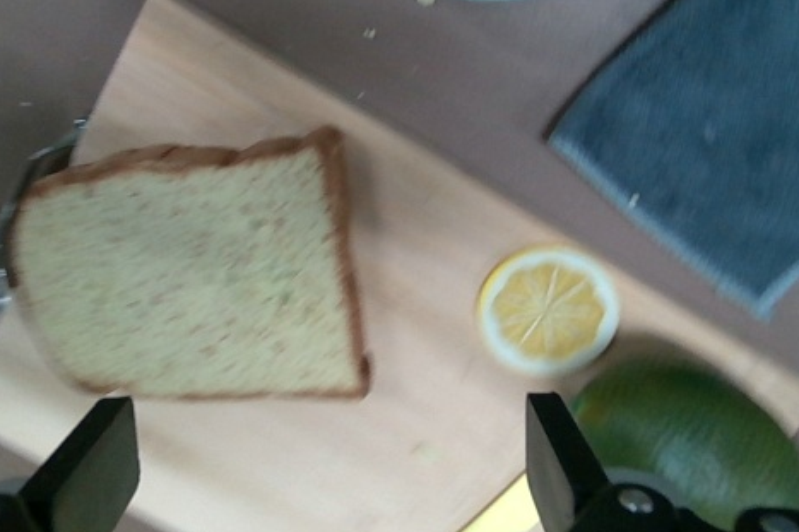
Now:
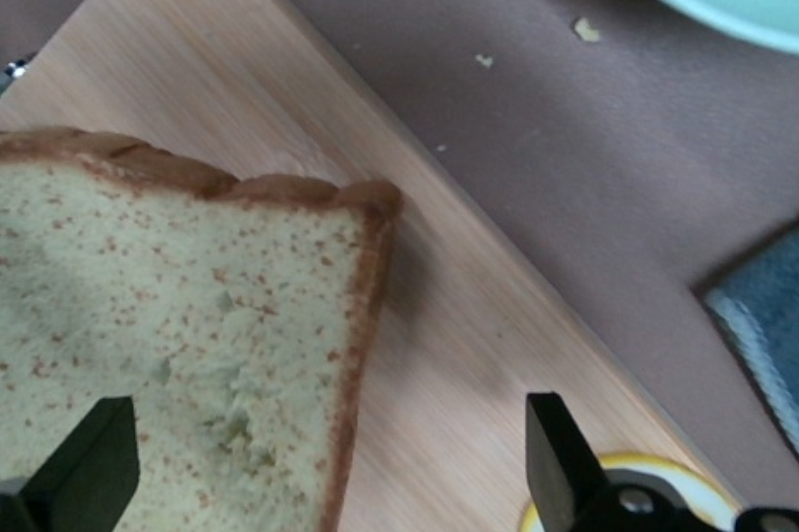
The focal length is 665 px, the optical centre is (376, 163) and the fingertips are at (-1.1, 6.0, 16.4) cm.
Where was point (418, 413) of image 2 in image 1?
[391, 263]
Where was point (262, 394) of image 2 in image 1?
[293, 273]
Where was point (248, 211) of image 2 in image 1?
[251, 166]
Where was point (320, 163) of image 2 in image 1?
[287, 125]
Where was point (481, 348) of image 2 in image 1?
[417, 211]
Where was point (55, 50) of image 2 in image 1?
[104, 104]
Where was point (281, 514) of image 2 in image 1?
[326, 342]
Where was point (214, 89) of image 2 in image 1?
[209, 100]
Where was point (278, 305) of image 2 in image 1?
[284, 217]
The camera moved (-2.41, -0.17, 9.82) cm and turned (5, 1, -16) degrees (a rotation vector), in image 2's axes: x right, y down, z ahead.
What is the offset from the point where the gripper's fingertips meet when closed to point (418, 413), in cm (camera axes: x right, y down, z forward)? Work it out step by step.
Match in image 1: (391, 263)
Lens distortion: small
Without the rotation = (391, 263) rotated by (-5, -1, 16) degrees = (343, 321)
Shift in y = 321 - 413 = -92 px
Pixels from centre = 321 - 163 = 158 px
Depth = (focal length * move down - pixels from centre * move ahead) / shift = (665 * (-0.17) - 158 * 9.82) / (-92) = (-113.05 - 1551.56) / (-92) = -1664.61 / (-92) = 18.1 cm
Right of the camera = (x - centre x) * depth / focal length = (418 - 376) * 18.1 / 665 = 1.1 cm
Down from the camera = (y - centre y) * depth / focal length = (413 - 163) * 18.1 / 665 = 6.8 cm
Offset = (right, down, depth) - fingertips = (1.1, 6.8, 18.1) - (-1.1, 6.0, 16.4) = (2.2, 0.8, 1.7) cm
Between the fingers? maybe
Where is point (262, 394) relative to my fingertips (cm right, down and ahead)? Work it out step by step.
Match in image 1: (293, 273)
Lens distortion: small
Without the rotation = (293, 273) rotated by (-5, -1, 16) degrees = (244, 304)
Shift in y = 304 - 394 = -90 px
Pixels from centre = 304 - 163 = 141 px
Depth = (focal length * move down - pixels from centre * move ahead) / shift = (665 * (-0.17) - 141 * 9.82) / (-90) = (-113.05 - 1384.62) / (-90) = -1497.67 / (-90) = 16.6 cm
Right of the camera = (x - centre x) * depth / focal length = (262 - 376) * 16.6 / 665 = -2.8 cm
Down from the camera = (y - centre y) * depth / focal length = (394 - 163) * 16.6 / 665 = 5.8 cm
Offset = (right, down, depth) - fingertips = (-2.8, 5.8, 16.6) - (-1.1, 6.0, 16.4) = (-1.7, -0.2, 0.2) cm
Between the fingers? yes
